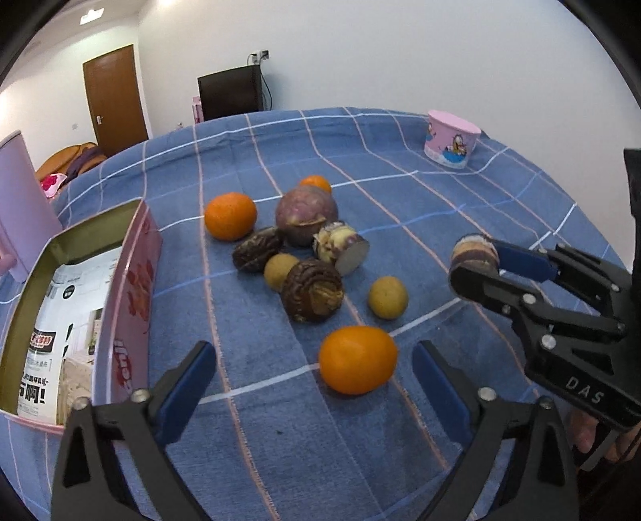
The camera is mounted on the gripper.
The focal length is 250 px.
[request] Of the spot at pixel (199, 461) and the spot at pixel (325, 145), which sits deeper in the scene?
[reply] The spot at pixel (325, 145) is further away.
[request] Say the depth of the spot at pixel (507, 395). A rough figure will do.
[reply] Maybe 4 in.
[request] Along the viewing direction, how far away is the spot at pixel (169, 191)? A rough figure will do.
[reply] 11 in or so.
